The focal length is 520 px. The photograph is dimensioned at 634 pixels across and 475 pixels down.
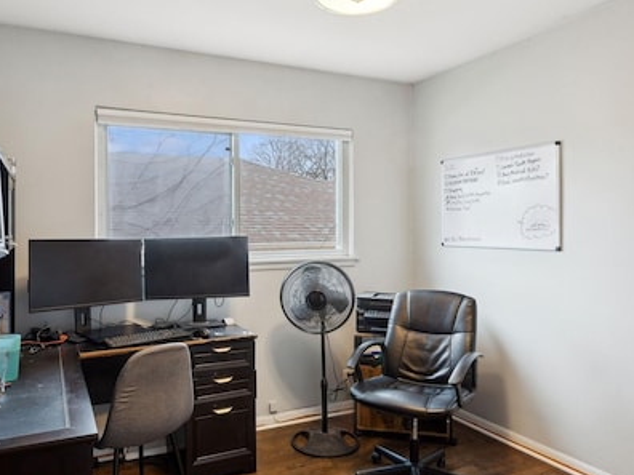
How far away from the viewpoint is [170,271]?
9.70 feet

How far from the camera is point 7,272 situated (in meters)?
2.55

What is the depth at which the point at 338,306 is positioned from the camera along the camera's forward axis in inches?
125

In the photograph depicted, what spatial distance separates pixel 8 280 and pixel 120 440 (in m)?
1.10

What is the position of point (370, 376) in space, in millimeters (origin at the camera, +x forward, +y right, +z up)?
(3417, 343, -910)

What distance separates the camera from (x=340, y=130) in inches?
149

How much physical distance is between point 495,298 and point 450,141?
114 centimetres

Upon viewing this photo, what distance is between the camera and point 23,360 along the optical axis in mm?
2260

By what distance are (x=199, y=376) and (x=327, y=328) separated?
846 mm

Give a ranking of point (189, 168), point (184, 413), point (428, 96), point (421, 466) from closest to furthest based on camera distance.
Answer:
1. point (184, 413)
2. point (421, 466)
3. point (189, 168)
4. point (428, 96)

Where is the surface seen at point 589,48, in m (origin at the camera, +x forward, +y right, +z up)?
(2.84, 1.43, 1.00)

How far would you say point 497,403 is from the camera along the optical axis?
344 centimetres

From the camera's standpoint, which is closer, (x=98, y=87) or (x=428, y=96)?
(x=98, y=87)

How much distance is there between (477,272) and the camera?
3.58m

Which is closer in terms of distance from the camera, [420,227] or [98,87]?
[98,87]

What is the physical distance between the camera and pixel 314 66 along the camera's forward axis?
3601 millimetres

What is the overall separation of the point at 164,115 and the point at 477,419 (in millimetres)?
2859

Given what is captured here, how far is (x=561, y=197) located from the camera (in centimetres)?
302

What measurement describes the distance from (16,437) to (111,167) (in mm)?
1987

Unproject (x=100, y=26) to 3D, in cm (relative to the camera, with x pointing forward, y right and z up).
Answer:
(278, -120, 117)

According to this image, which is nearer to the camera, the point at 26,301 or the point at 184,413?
the point at 184,413

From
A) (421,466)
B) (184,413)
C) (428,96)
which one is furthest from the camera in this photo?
(428,96)

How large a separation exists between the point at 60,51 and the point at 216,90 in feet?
3.09
